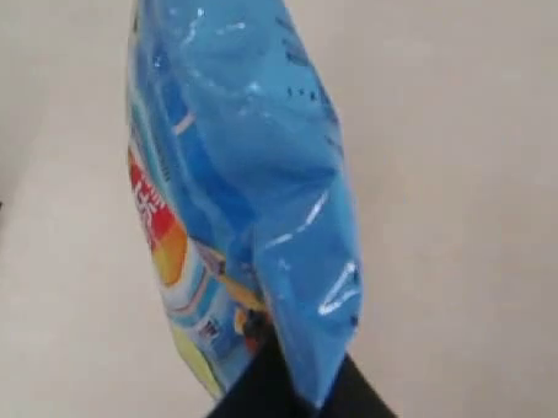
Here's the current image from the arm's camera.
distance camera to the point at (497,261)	0.363 metres
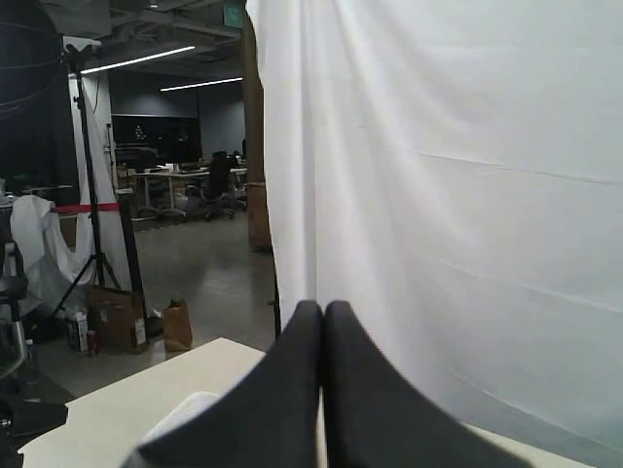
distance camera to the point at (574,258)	1.019 metres
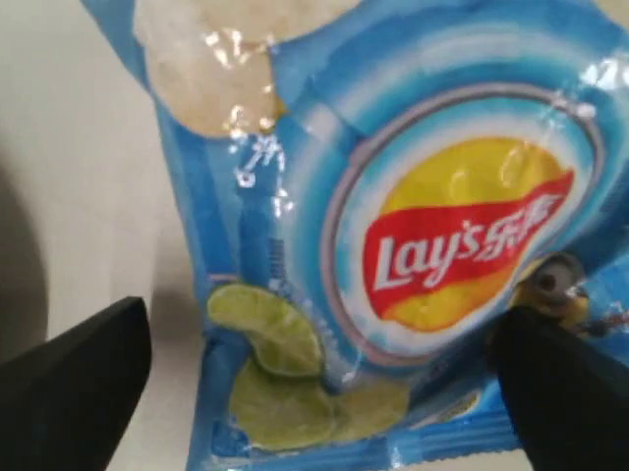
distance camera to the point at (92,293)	0.133 metres
